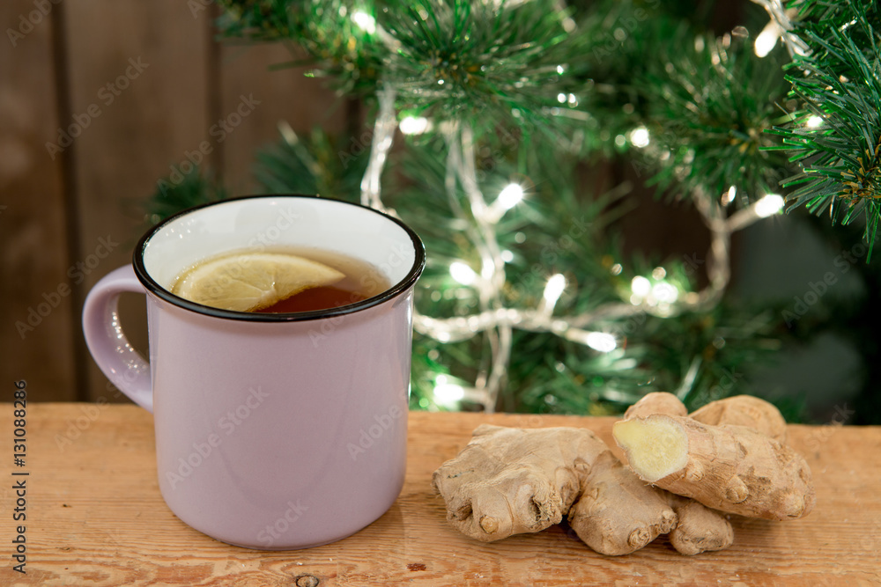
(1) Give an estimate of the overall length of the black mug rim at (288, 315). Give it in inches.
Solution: 3 inches
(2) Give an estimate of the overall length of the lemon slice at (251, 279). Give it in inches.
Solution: 2 inches
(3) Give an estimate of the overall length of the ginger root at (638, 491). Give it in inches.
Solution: 5 inches
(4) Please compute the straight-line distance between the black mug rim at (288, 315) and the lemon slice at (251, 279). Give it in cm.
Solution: 5 centimeters
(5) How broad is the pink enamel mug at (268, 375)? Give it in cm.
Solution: 9 centimeters
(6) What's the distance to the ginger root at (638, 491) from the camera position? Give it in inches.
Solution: 15 inches
